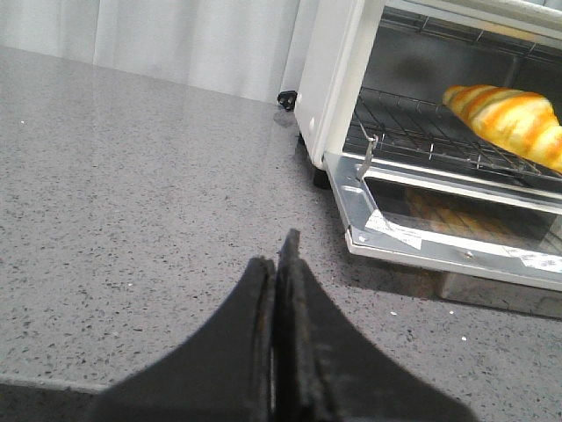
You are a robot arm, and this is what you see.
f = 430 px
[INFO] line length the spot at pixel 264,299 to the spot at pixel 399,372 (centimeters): 3.9
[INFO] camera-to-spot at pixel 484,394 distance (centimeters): 22.3
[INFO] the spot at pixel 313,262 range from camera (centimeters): 30.2
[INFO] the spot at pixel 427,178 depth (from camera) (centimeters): 40.8
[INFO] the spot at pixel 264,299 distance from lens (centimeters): 9.9
